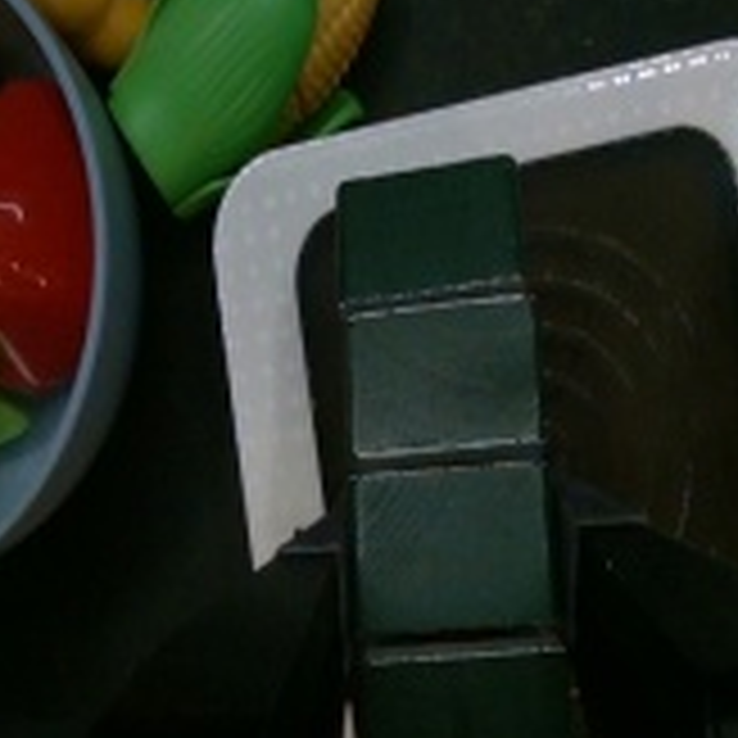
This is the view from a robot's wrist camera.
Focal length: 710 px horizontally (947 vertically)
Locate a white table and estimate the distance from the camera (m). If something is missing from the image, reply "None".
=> None
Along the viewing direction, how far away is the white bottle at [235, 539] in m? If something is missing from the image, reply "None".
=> None
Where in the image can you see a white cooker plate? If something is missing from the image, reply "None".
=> [704, 228]
